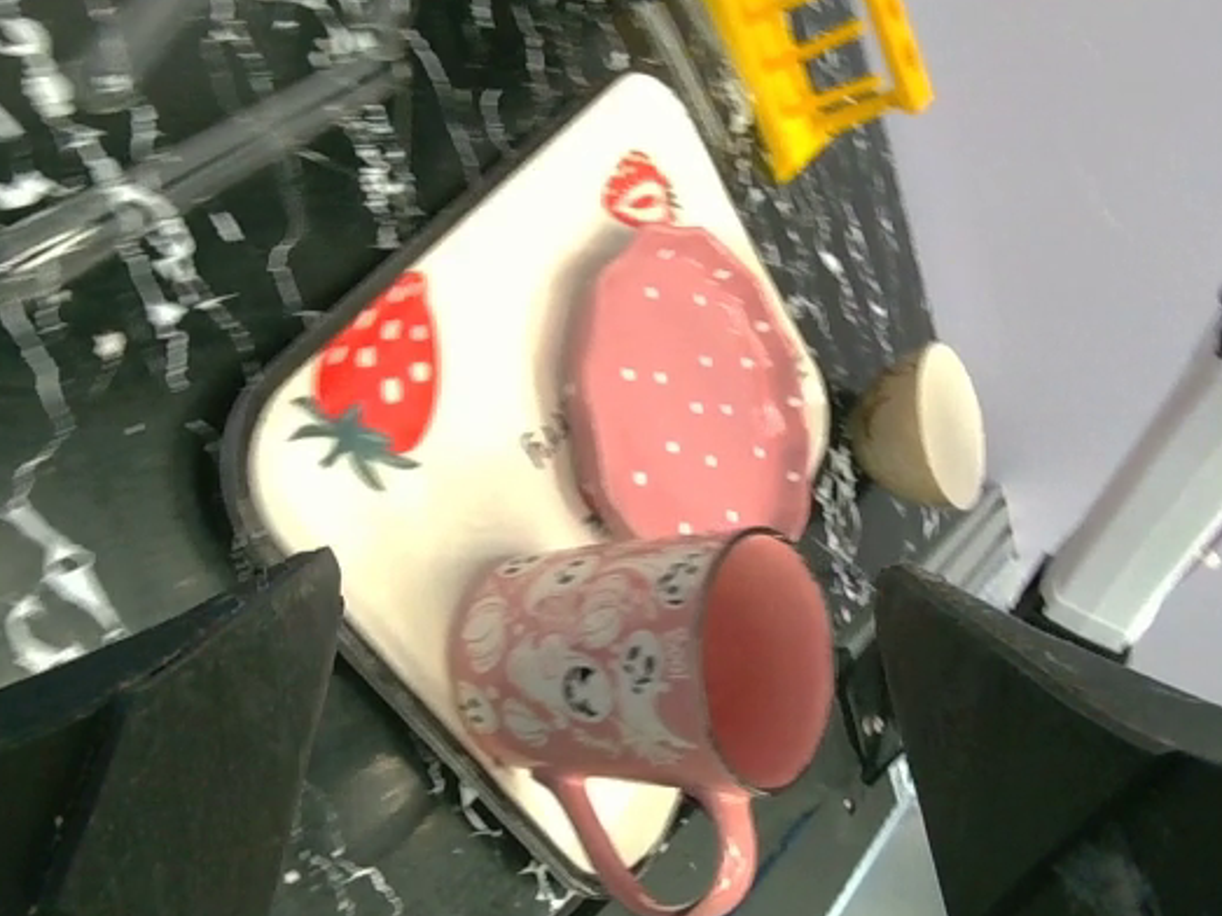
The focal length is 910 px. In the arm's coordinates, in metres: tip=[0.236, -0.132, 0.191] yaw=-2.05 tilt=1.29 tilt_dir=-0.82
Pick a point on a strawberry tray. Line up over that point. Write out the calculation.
Strawberry tray: pixel (398, 440)
Going straight down, the gripper lands at: (135, 629)
Error right in the image ≈ 0.083 m
Error up in the image ≈ 0.076 m
Image right, in the arm's axes = (cos(yaw), sin(yaw)) = (cos(-2.05), sin(-2.05)) = (-0.461, -0.887)
Image up, in the arm's axes = (-sin(yaw), cos(yaw)) = (0.887, -0.461)
Move = error right × image right + error up × image up = 0.083 × (-0.461, -0.887) + 0.076 × (0.887, -0.461) = (0.029, -0.109) m
New position = tip + move = (0.236, -0.132) + (0.029, -0.109) = (0.265, -0.241) m
Length of the move = √(0.029² + (-0.109)²) = 0.113 m
Already lined up (within 0.02 m)? 0.113 ≥ 0.02, so no
